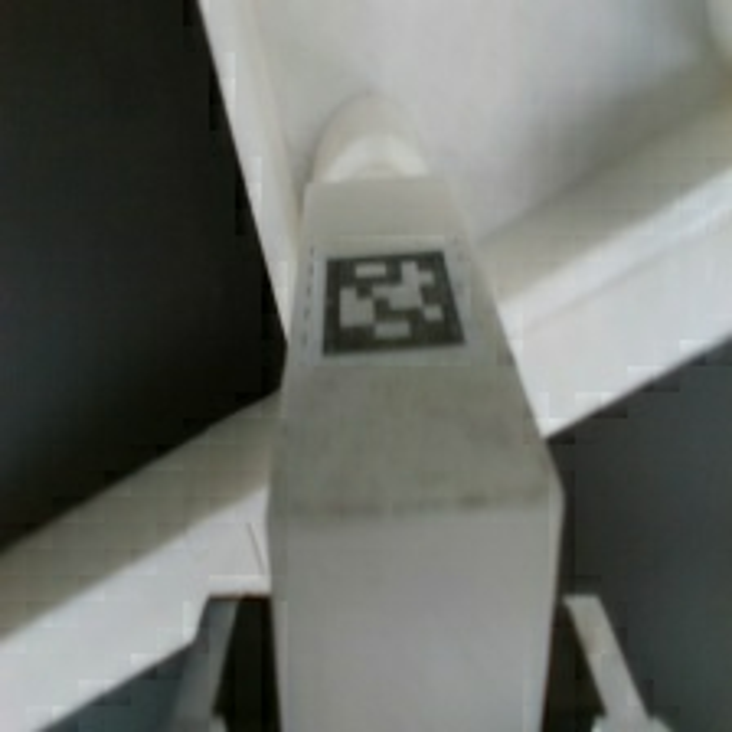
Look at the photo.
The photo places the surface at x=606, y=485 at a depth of 18.6 cm.
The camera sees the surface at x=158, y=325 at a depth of 15.7 cm.
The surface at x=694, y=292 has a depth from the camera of 13.7 cm.
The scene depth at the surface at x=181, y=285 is 15.5 cm.
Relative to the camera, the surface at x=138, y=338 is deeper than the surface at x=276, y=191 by 3.8 cm.
